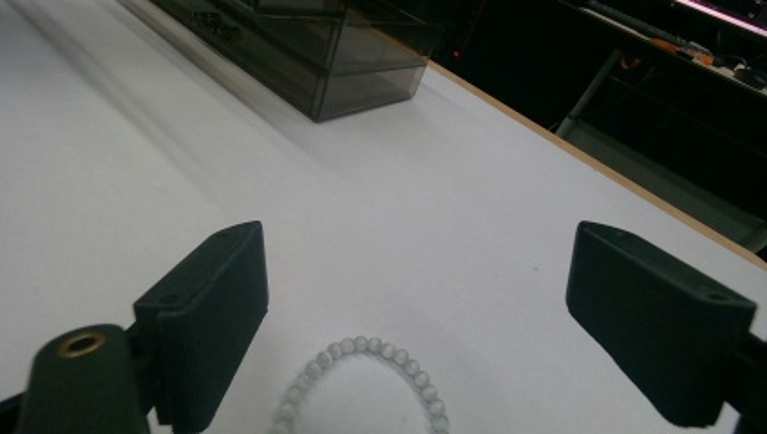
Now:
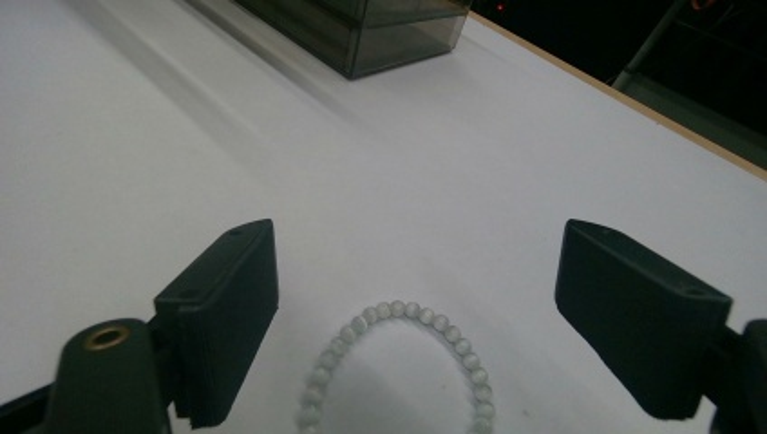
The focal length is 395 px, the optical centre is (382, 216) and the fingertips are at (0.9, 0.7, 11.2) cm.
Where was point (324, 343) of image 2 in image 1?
[290, 378]
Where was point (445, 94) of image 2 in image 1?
[406, 138]
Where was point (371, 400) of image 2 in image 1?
out of view
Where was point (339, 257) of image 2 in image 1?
[305, 294]
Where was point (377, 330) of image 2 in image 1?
[341, 364]
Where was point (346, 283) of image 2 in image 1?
[312, 319]
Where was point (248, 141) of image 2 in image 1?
[217, 179]
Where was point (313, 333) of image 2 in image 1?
[280, 369]
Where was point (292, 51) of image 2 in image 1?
[262, 94]
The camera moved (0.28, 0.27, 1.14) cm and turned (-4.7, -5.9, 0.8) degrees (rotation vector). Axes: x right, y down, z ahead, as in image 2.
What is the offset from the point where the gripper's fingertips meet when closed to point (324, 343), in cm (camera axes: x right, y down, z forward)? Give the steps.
Same point in image 1: (290, 378)
Lens distortion: small
With the camera's turn undone = (290, 378) rotated by (4.7, 5.9, -0.8) degrees = (336, 340)
Shift in x = 336 − 324 = 12 px
Pixels from centre = 336 − 382 = -46 px
Depth = (focal length × move right − pixels from centre × move ahead) ÷ shift = (395 × 0.28 − (-46) × 1.14) ÷ 12 = (110.6 − (-52.44)) ÷ 12 = 163.04 ÷ 12 = 13.6 cm
Right of the camera = (x − centre x) × depth ÷ focal length = (324 − 382) × 13.6 ÷ 395 = -2.0 cm
Down from the camera = (y − centre y) × depth ÷ focal length = (343 − 216) × 13.6 ÷ 395 = 4.4 cm
Offset = (right, down, depth) − fingertips = (-2.0, 4.4, 13.6) − (0.9, 0.7, 11.2) = (-2.9, 3.7, 2.4) cm
Between the fingers? no
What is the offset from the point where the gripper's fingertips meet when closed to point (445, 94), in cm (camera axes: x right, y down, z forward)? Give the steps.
Same point in image 1: (406, 138)
Lens distortion: small
With the camera's turn undone = (406, 138) rotated by (4.7, 5.9, -0.8) degrees = (447, 102)
Shift in y = 102 − 94 = 8 px, too small to triangulate
Depth ≈ 28.9 cm
Right of the camera = (x − centre x) × depth ÷ focal length = (445 − 382) × 28.9 ÷ 395 = 4.6 cm
Down from the camera = (y − centre y) × depth ÷ focal length = (94 − 216) × 28.9 ÷ 395 = -8.9 cm
Offset = (right, down, depth) − fingertips = (4.6, -8.9, 28.9) − (0.9, 0.7, 11.2) = (3.7, -9.6, 17.7) cm
Between the fingers? no
